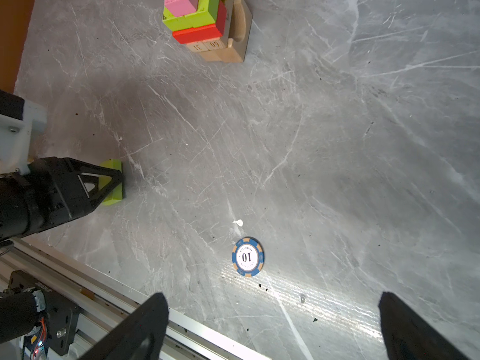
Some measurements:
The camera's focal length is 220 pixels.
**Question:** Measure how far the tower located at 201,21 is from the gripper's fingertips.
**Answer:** approx. 252 millimetres

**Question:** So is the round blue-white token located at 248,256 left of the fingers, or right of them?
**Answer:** left

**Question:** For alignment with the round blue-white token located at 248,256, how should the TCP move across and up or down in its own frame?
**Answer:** 25 millimetres left; 94 millimetres down

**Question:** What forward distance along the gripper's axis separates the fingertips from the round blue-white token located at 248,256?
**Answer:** approx. 120 millimetres

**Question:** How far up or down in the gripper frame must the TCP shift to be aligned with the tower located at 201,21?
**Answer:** 125 millimetres up

